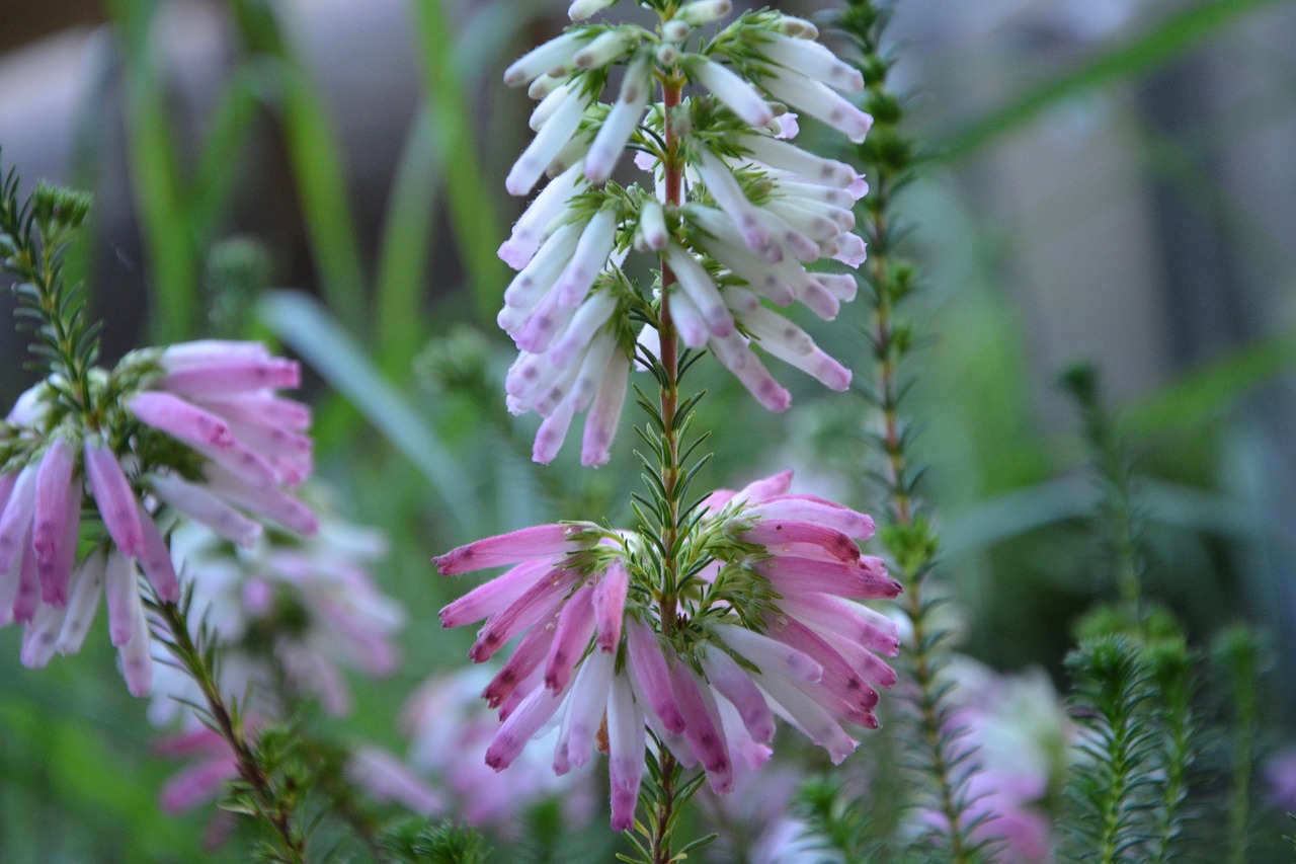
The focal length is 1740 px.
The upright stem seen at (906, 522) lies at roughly 39.2 cm from the camera.
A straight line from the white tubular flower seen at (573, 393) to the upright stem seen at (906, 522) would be 13.1 cm long.
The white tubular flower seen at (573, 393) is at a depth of 28.5 cm.
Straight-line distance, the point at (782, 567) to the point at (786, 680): 1.9 cm.
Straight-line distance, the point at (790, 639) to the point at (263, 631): 24.4 cm.
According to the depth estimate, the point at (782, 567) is 29.1 cm from the camera.
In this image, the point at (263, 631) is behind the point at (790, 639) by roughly 20.3 cm.
